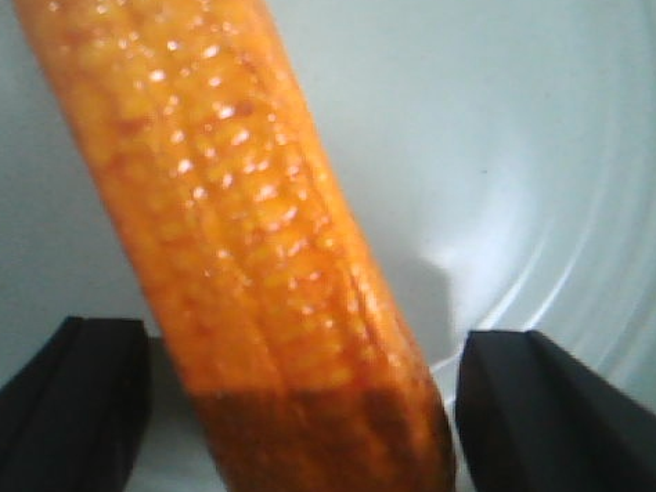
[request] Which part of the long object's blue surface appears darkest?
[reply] Its surface is orange, not blue.
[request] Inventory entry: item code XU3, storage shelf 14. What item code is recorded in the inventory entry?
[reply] The item code is XU3.
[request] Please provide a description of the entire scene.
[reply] A glossy orange ear of corn, possibly artificial, lies diagonally across a pale plate with a ridged rim. Two dark, blurred gripper fingers are visible at the bottom of the view, one on either side of the corn.
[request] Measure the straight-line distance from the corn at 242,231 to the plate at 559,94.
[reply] roughly 3.1 inches
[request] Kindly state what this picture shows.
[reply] The picture shows a close view of a shiny orange ear of corn on a pale plate, with two dark gripper fingers near the lower edge.
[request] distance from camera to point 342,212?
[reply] Approximately 4.1 inches.
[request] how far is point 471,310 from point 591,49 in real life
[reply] Estimated: 2.3 inches.
